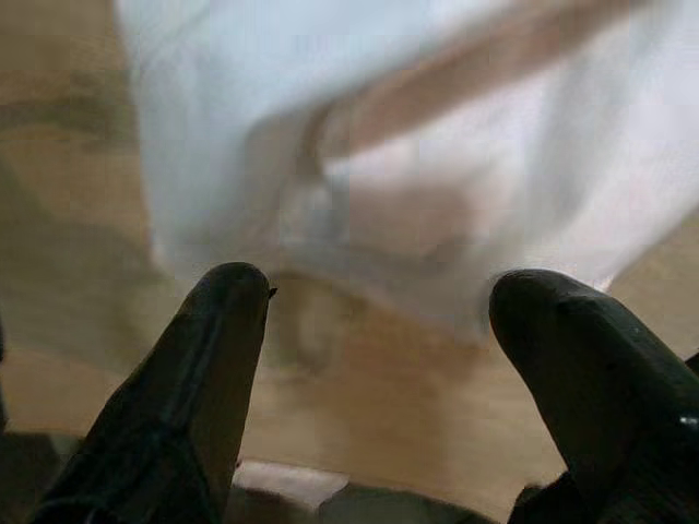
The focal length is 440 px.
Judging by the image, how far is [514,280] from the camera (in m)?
0.093

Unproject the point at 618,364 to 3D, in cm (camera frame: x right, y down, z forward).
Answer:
(3.9, 1.6, 6.5)

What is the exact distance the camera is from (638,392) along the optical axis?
6.1 centimetres

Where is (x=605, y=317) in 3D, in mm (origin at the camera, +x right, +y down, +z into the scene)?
(41, 10, 71)

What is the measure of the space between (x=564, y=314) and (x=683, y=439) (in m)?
0.026

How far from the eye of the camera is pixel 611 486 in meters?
0.065

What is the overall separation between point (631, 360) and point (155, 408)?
67 millimetres

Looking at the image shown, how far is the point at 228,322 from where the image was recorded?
0.245ft

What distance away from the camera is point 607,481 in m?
0.065

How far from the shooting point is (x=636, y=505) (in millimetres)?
60

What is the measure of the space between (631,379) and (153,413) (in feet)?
0.216

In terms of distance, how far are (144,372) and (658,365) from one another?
0.073 m

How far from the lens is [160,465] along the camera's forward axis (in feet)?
0.180

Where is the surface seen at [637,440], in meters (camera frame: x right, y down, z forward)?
(0.039, 0.025, 0.060)

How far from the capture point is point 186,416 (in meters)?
0.059

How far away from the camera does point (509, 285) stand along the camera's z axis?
0.308 feet

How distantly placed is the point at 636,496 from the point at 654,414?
0.012 meters

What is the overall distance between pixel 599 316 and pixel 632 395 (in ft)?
0.047
